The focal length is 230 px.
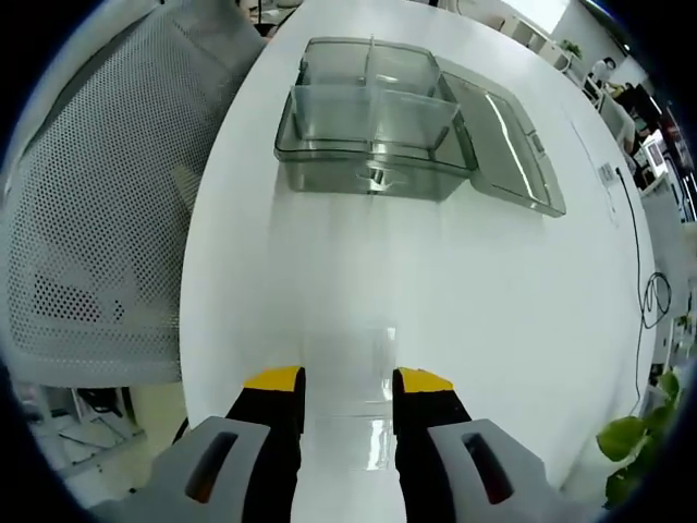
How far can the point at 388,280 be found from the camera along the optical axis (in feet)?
0.476

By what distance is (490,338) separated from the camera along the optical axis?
0.141 m

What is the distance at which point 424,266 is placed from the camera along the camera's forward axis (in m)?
0.148

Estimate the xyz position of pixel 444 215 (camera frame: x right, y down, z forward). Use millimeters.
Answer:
(70, -37, 157)

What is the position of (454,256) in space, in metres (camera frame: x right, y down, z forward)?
(0.074, -0.007, 0.151)

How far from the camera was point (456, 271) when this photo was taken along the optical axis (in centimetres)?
14.9

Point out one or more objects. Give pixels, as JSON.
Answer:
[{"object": "grey mesh chair", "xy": [97, 219]}, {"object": "clear plastic box", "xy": [370, 175]}]

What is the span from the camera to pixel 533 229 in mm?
161

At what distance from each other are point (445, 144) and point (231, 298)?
0.616 feet

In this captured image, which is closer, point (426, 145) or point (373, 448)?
point (373, 448)

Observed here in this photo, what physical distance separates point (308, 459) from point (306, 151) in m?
0.194

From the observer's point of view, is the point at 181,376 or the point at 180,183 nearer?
the point at 181,376

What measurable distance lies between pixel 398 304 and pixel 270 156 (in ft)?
0.476

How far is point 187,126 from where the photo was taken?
15.1 cm

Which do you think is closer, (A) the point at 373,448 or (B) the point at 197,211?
(A) the point at 373,448

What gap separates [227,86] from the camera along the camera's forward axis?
187 millimetres

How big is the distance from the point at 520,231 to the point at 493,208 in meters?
0.033

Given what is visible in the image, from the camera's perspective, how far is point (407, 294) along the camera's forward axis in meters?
0.144
